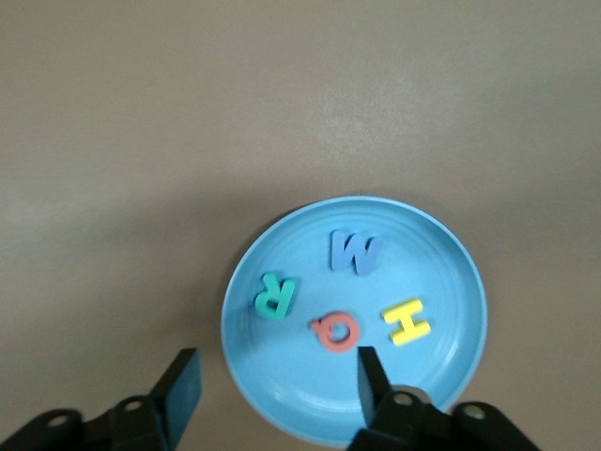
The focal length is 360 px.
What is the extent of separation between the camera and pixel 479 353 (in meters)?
0.27

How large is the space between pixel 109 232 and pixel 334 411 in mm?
229

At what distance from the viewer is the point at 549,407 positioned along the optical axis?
31.1 cm

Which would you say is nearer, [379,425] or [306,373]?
[379,425]

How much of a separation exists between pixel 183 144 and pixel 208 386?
197 millimetres

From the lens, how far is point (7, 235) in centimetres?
27.8

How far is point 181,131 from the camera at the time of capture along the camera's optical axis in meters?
0.27

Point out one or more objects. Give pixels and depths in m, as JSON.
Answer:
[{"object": "blue plate", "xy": [427, 272], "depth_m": 0.280}]

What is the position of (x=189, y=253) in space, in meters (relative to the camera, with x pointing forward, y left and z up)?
(0.283, 0.088, -0.020)

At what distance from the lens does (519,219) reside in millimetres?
284

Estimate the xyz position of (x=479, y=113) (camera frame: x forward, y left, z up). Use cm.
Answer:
(27.1, -13.3, 8.6)

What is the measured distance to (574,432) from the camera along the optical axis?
1.032 feet

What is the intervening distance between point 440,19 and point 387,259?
0.18 metres

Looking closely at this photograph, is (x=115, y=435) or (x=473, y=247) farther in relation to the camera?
(x=473, y=247)

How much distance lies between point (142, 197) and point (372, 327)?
0.674 ft

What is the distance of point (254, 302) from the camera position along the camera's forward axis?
278 mm

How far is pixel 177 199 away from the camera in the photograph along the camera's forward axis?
277mm

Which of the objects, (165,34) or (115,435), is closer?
(115,435)
